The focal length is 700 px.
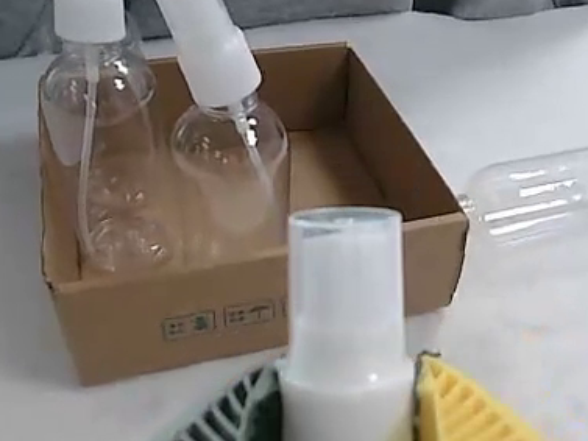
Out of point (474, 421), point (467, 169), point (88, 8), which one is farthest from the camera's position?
point (467, 169)

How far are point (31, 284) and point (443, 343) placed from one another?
17.9cm

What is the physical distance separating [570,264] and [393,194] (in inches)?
3.59

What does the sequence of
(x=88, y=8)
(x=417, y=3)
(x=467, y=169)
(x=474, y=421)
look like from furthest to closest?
1. (x=417, y=3)
2. (x=467, y=169)
3. (x=88, y=8)
4. (x=474, y=421)

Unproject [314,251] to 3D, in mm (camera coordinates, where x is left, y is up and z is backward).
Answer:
(-3, -5, -112)

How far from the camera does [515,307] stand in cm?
30.5

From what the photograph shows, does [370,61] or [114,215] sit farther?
[370,61]

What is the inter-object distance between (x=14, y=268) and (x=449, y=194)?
194mm

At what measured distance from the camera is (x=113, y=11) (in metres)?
0.252

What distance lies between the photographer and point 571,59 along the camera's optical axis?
47.8cm

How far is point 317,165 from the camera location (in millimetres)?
379

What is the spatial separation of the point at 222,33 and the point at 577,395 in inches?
7.54

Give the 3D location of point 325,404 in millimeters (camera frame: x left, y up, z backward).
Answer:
(-5, -29, -112)

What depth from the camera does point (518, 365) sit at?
282 mm

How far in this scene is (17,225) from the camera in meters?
0.348

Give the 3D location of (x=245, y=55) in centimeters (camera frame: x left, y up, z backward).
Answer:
(1.5, 5.2, -22.4)

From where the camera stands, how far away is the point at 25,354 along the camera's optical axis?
29.0cm

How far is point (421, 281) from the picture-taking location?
285mm

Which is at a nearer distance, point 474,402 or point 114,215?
point 474,402

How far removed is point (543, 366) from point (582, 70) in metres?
0.265

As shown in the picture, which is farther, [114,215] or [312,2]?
[312,2]

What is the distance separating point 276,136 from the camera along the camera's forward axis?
0.243 meters

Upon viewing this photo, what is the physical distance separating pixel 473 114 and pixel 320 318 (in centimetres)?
33.9
